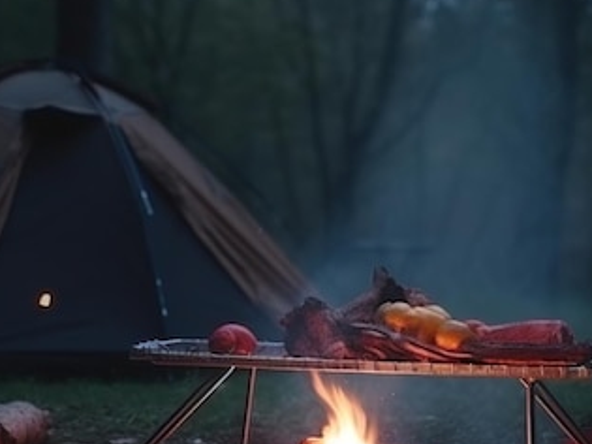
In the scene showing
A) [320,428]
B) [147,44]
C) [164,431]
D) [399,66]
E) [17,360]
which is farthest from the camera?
[399,66]

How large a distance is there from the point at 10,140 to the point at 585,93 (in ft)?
50.1

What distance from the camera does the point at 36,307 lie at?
10.3 m

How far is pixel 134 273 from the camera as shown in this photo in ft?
34.3

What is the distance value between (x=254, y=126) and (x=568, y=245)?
830cm

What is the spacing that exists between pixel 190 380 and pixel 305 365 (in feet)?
17.4

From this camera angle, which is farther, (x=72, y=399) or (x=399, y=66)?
(x=399, y=66)

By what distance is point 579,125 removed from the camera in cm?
2996

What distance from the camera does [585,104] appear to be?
24.5 meters

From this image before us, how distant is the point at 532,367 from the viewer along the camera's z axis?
16.5ft

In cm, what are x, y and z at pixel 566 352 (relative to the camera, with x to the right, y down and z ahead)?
(96, 47, 509)

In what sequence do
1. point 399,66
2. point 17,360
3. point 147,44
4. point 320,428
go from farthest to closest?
1. point 399,66
2. point 147,44
3. point 17,360
4. point 320,428

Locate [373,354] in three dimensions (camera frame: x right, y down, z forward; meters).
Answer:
(0.29, 0.49, 5.30)

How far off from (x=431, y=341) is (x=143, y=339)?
5.17m

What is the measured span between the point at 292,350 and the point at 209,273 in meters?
5.39

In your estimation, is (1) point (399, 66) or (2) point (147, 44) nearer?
(2) point (147, 44)

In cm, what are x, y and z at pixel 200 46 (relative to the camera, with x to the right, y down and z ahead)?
(-168, -308, 2532)

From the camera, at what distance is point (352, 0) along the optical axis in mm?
28145

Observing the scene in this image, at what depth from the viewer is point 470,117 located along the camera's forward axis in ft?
97.6

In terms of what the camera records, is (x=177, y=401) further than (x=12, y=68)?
No

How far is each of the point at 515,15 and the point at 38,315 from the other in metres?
15.9

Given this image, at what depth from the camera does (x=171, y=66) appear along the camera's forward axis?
81.8 ft

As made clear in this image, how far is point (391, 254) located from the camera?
20444mm
